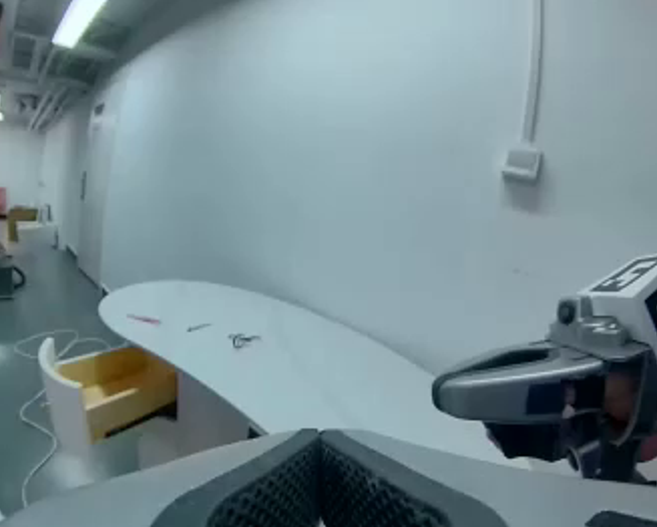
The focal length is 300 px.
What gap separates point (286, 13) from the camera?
113.6 centimetres

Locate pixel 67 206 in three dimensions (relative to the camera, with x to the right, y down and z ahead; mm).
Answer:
(-3692, -871, 3460)

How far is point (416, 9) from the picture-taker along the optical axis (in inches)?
32.48

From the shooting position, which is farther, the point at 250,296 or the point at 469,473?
the point at 250,296

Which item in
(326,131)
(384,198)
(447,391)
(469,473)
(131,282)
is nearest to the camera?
(469,473)

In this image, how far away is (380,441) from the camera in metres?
0.097

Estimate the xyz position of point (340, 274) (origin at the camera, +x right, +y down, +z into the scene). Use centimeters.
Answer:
(4.1, 3.6, 100.8)

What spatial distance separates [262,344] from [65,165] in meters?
5.077

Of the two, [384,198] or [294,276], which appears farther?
[294,276]

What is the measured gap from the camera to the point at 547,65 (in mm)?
639

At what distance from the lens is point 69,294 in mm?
2277

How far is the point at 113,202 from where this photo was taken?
7.267 ft

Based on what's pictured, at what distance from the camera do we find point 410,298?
875 mm

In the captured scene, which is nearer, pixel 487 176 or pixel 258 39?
pixel 487 176

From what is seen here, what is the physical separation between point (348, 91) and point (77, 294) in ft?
9.509

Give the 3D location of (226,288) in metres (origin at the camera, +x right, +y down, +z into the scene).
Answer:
(-0.386, 0.093, 1.105)

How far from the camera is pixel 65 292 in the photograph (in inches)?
90.45

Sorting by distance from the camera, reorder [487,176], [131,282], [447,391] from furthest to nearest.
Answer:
[131,282] → [487,176] → [447,391]

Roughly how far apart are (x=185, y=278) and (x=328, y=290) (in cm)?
92.5

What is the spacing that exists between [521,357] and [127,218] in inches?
98.80

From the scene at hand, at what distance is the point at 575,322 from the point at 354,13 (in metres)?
1.234

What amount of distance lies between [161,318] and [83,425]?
1.086 ft

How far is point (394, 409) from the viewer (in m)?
0.581
